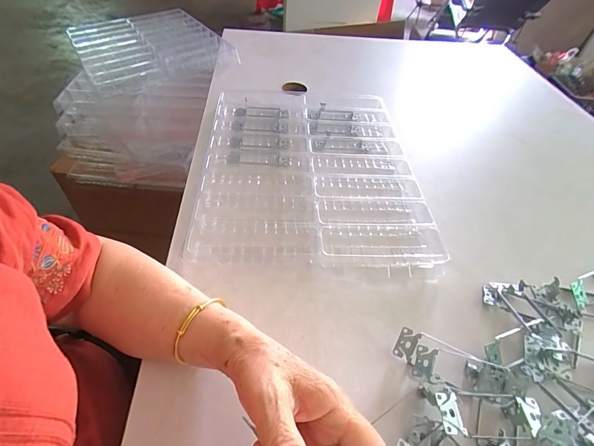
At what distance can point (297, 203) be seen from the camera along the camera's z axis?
49.3 cm

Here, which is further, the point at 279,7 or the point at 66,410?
the point at 279,7

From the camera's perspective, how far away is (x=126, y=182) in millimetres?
867

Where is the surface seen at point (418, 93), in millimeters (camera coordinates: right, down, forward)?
(415, -442, 1099)

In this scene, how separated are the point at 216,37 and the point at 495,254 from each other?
2.716 feet

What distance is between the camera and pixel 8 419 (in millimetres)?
174

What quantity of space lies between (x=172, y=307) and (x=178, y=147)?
588 mm

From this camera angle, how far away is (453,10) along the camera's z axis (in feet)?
7.12

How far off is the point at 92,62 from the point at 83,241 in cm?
67.5

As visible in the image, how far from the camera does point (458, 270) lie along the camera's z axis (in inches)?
17.02

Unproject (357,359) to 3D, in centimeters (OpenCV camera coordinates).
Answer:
(6.6, 14.8, 34.9)

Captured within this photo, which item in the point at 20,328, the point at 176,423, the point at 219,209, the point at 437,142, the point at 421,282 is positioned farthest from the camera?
the point at 437,142

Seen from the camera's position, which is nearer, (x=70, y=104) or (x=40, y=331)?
(x=40, y=331)

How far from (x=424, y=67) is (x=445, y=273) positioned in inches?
34.41

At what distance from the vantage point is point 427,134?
118.3 cm

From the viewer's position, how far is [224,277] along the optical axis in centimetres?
40.5

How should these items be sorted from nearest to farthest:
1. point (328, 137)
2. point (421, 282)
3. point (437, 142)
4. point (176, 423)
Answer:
point (176, 423) → point (421, 282) → point (328, 137) → point (437, 142)

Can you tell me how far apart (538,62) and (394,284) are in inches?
99.79

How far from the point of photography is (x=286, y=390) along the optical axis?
0.720 feet

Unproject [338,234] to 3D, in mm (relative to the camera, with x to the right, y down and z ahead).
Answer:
(59, 17, 462)

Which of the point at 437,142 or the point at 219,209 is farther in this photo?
the point at 437,142

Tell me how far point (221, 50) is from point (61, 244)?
2.255 ft

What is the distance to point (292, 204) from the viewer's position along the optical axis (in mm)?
491
